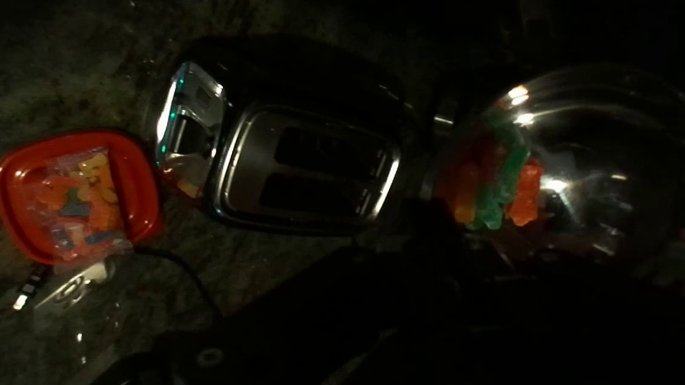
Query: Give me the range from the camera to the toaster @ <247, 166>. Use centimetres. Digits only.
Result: 41.7
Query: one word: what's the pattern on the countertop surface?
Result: speckled
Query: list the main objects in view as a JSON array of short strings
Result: ["toaster", "red dish", "clear packet with colorful pieces", "shiny rounded bowl", "red and green gummy-like pieces", "black cable"]
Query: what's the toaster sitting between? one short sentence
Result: The toaster is between a red dish on the left and a shiny rounded bowl on the right.
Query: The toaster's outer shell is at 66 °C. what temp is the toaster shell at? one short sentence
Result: The toaster's outer shell is at 66 °C.
